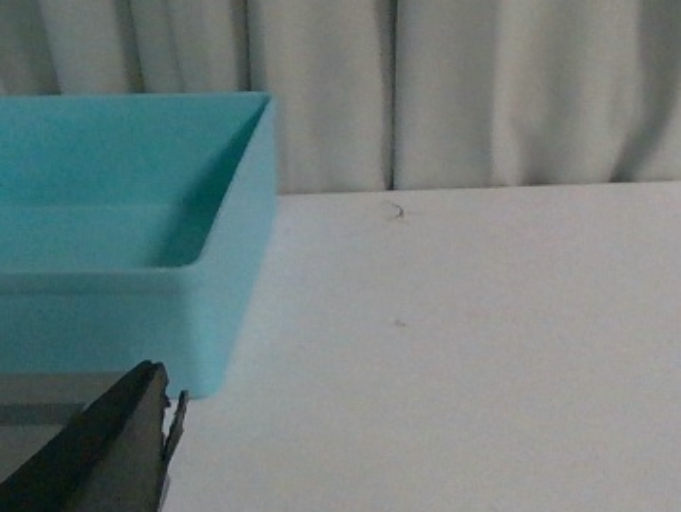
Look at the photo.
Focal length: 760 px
<question>Give the depth of the surface at 586,402 relative to the camera. (Unit: mm) Answer in JSON.</question>
<answer>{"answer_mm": 445}</answer>
<question>Give the depth of the surface at 550,2 relative to the camera. (Unit: mm) Answer in JSON.</question>
<answer>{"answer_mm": 555}</answer>
<question>Give the depth of the box seen at 21,248 relative to the camera. (Unit: mm) Answer in JSON.</question>
<answer>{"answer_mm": 610}</answer>
<question>Give the depth of the surface at 579,374 relative to the camera. (Unit: mm) Answer in JSON.</question>
<answer>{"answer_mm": 464}</answer>
<question>Give the depth of the surface at 210,406 relative to the camera. (Unit: mm) Answer in JSON.</question>
<answer>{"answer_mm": 462}</answer>
<question>Give the depth of the surface at 208,505 relative to the camera. (Unit: mm) Answer in JSON.</question>
<answer>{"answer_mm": 406}</answer>
<question>Give the 3D distance separating the surface at 208,505 and the surface at 233,417. (Unit: mm) Answer in JSON.</question>
<answer>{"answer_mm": 59}</answer>
